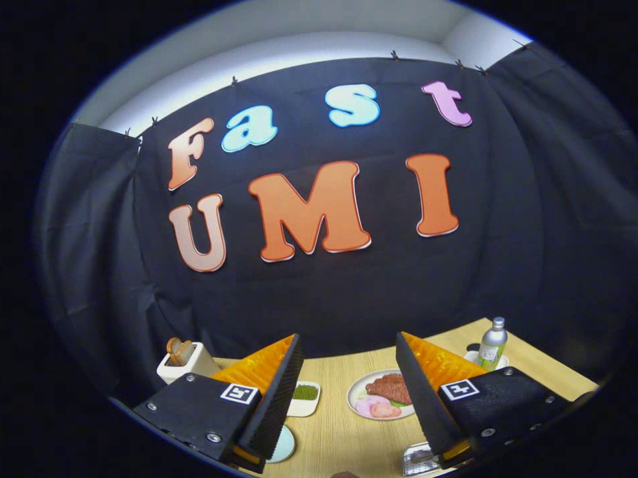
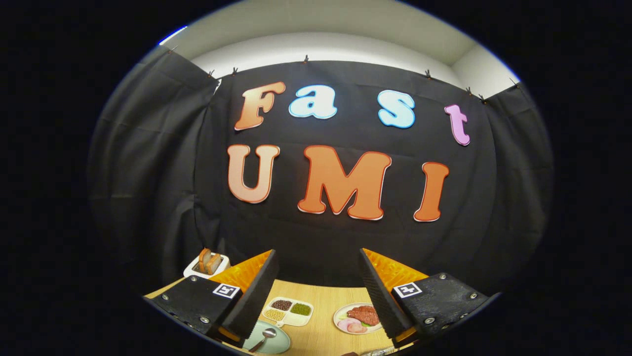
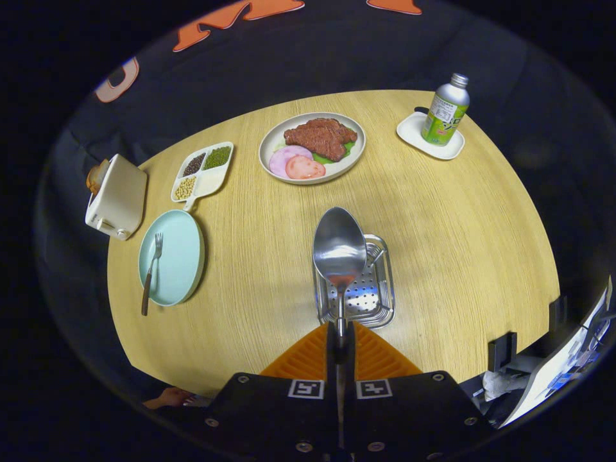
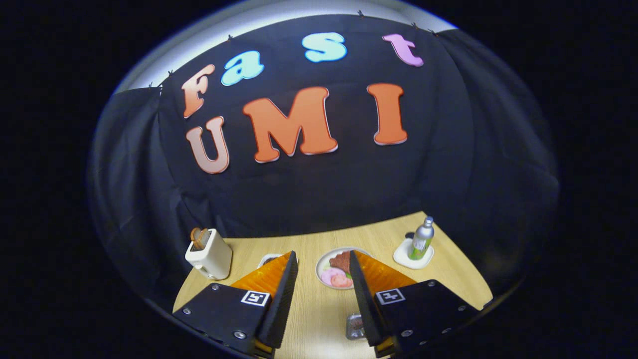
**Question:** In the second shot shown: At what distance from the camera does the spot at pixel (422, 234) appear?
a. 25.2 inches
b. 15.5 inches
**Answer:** a.

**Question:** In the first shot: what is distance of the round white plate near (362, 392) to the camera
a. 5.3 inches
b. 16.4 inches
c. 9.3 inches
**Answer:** b.

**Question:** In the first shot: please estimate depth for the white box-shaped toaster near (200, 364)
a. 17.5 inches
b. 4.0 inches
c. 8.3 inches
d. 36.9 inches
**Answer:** a.

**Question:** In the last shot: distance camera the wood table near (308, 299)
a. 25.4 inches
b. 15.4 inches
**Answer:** b.

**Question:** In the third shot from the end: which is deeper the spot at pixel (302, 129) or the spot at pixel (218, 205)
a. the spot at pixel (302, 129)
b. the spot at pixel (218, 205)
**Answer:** b.

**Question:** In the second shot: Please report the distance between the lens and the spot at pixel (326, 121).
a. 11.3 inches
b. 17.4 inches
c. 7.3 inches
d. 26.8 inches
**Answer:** d.

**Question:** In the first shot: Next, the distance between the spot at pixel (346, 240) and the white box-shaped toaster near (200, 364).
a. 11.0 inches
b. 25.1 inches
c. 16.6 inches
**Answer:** b.

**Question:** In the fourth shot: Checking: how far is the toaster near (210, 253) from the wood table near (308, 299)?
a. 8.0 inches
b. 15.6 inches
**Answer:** b.

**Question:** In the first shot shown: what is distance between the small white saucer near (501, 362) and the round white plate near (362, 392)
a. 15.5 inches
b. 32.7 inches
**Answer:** a.

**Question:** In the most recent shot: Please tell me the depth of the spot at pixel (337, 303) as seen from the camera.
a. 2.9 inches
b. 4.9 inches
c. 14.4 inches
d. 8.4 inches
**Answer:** c.

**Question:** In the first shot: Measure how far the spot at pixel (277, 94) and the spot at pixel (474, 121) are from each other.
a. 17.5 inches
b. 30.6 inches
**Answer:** b.

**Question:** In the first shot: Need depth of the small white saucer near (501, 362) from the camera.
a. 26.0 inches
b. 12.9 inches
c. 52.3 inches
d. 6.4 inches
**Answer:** b.

